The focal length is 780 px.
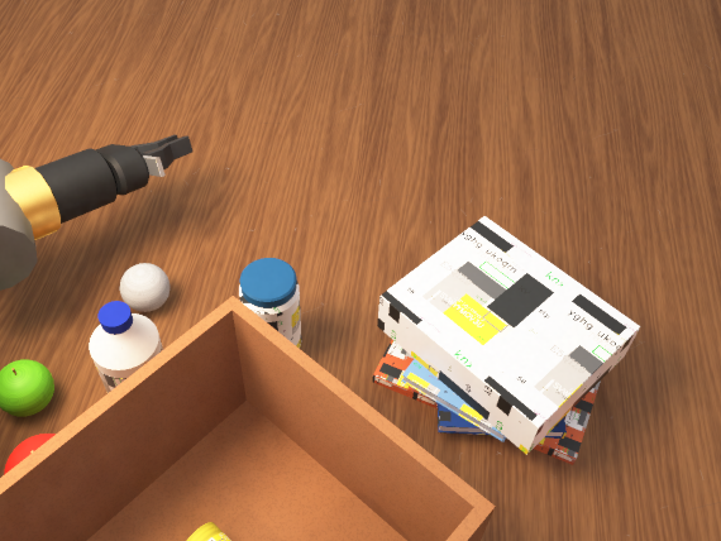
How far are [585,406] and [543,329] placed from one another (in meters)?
0.11

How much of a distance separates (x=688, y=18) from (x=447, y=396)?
89.7 cm

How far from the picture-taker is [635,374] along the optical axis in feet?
2.92

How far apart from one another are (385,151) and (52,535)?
658mm

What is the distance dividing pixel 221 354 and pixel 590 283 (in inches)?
18.71

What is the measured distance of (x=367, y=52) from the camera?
1.25 metres

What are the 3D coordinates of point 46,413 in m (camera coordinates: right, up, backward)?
(-0.336, -0.154, -0.834)

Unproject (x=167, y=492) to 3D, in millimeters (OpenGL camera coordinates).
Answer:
(-193, -222, -781)

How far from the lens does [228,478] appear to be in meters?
0.79

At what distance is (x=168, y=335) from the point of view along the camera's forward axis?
35.51 inches

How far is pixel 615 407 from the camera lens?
864 millimetres

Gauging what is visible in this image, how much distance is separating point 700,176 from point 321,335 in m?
0.59

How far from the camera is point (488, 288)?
83.5 centimetres

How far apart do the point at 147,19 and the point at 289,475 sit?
842 millimetres

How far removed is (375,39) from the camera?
4.182 ft

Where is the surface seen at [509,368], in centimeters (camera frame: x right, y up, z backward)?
(14.6, -9.6, -77.3)

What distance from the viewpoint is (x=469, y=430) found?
2.687 feet

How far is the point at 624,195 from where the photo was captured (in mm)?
1070

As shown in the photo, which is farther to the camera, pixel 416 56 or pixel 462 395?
pixel 416 56
